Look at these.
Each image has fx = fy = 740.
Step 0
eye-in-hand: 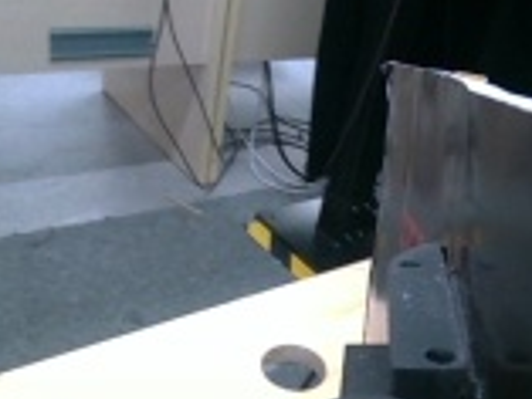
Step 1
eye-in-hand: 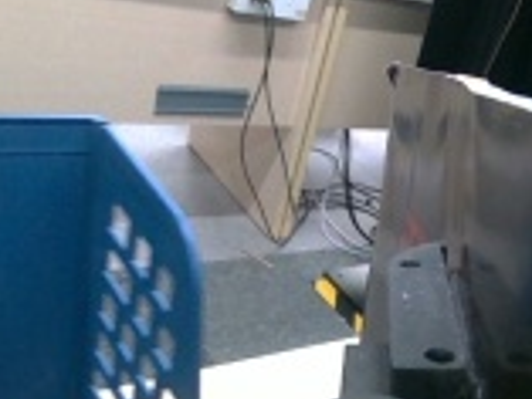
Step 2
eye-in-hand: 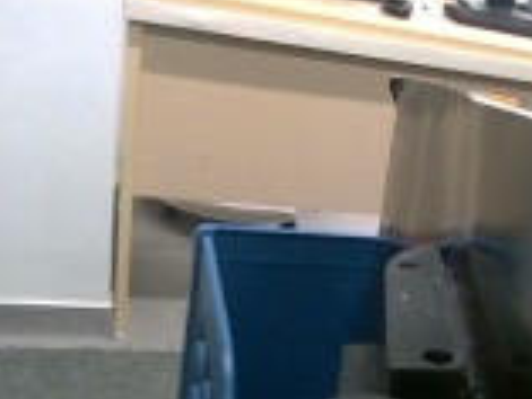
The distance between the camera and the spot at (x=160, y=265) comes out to one hundred ninety-four centimetres.
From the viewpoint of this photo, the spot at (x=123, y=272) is one hundred fifty-nine centimetres away.
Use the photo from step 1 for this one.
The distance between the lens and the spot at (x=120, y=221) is twenty-seven centimetres.
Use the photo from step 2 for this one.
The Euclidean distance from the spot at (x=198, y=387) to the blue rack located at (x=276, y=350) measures four centimetres.
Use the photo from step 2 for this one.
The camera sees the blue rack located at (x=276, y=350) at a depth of twenty-seven centimetres.
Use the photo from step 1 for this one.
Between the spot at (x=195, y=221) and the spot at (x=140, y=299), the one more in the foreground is the spot at (x=140, y=299).
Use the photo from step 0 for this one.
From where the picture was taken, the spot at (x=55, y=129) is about two hundred six centimetres away.
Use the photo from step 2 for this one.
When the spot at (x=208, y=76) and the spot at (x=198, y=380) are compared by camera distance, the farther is the spot at (x=208, y=76).
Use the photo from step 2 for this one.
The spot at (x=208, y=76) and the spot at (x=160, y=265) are sixty-five centimetres apart.
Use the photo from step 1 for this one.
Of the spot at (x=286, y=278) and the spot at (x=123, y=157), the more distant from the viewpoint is the spot at (x=286, y=278).
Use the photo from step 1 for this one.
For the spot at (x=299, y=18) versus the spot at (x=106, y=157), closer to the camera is the spot at (x=106, y=157).
